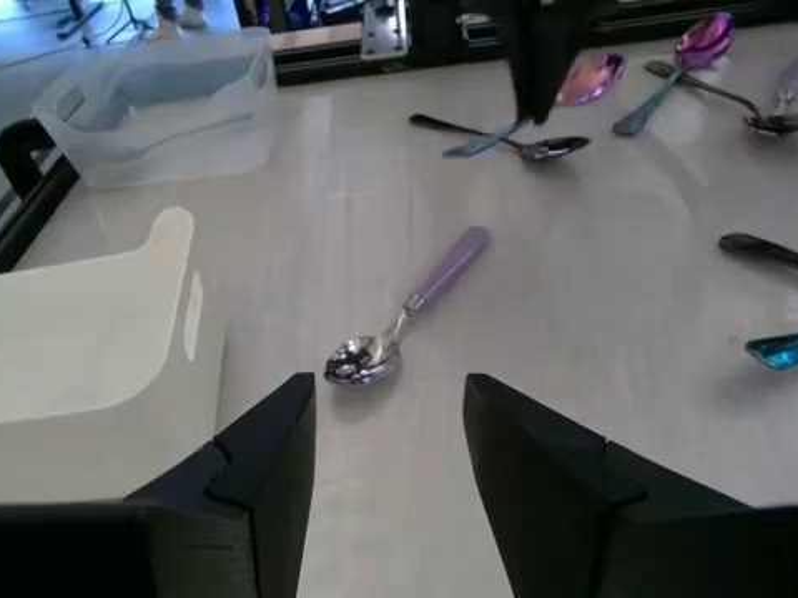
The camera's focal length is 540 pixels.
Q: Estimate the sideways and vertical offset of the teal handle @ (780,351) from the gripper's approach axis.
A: Move the gripper 203 millimetres to the right and 54 millimetres down.
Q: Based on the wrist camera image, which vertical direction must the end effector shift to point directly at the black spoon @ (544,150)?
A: Up, in the camera frame.
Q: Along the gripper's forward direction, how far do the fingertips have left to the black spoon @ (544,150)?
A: Roughly 343 millimetres.
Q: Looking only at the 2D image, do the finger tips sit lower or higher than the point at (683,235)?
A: The finger tips are lower in the 2D image.
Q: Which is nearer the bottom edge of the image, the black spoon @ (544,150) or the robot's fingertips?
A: The robot's fingertips are nearer the bottom of the image than the black spoon @ (544,150).
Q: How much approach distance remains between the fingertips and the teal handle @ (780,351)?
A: 139 millimetres in the pointing direction.
